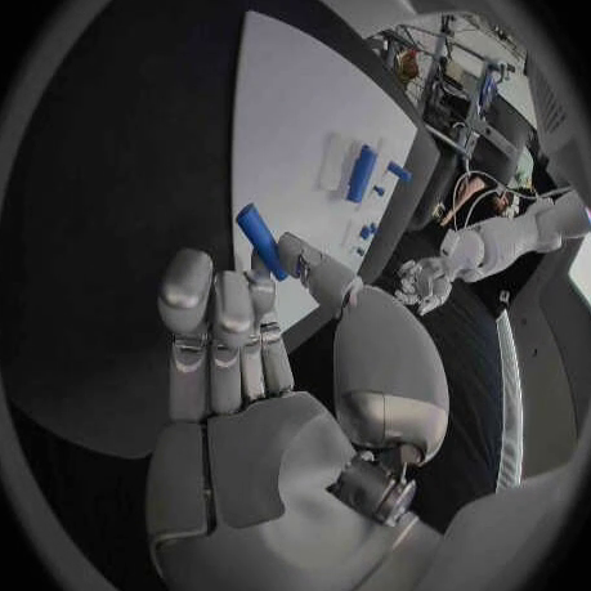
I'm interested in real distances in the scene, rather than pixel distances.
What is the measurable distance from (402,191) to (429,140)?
0.532 ft

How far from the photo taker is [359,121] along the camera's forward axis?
165mm

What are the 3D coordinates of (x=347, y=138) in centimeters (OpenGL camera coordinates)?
(6.3, 15.4, -17.2)

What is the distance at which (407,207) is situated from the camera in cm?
51.8

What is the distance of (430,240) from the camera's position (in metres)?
2.145

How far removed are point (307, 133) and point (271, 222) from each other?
86mm

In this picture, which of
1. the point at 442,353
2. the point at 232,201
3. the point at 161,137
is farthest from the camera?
the point at 442,353

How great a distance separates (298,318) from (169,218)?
0.332 m

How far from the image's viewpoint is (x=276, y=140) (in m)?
0.129

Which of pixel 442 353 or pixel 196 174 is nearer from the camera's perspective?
pixel 196 174

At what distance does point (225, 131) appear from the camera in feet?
0.341

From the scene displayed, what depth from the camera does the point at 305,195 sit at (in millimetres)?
193

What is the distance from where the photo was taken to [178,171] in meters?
0.098

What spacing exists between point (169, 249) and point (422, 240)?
113.61 inches

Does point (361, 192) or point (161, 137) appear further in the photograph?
point (361, 192)

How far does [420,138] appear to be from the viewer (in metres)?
0.287

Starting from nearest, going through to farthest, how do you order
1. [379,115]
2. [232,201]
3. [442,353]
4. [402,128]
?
[232,201] < [379,115] < [402,128] < [442,353]

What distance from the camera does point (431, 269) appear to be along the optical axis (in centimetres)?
37.5

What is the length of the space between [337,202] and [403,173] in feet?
0.453

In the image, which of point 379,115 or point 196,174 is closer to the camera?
point 196,174

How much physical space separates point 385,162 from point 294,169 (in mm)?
208

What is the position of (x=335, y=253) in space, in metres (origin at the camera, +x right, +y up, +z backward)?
(0.079, 0.067, -0.332)

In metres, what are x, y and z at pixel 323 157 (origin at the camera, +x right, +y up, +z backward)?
(0.033, 0.127, -0.173)
